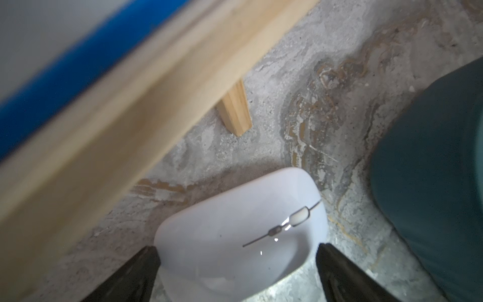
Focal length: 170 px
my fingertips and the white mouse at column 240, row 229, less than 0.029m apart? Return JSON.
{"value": true}
